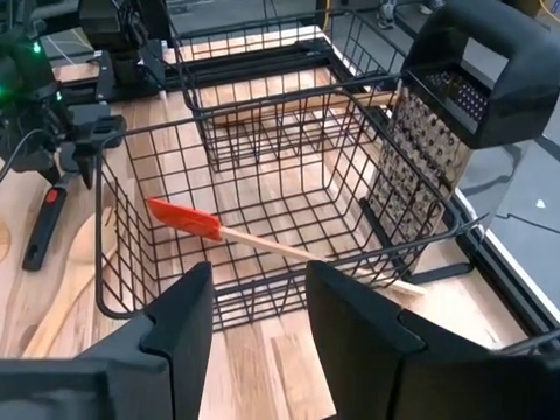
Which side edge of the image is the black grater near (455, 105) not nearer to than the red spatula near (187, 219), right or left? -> left
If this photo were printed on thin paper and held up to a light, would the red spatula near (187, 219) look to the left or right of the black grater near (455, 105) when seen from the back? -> right
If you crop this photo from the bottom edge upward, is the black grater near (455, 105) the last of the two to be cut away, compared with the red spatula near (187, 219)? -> yes
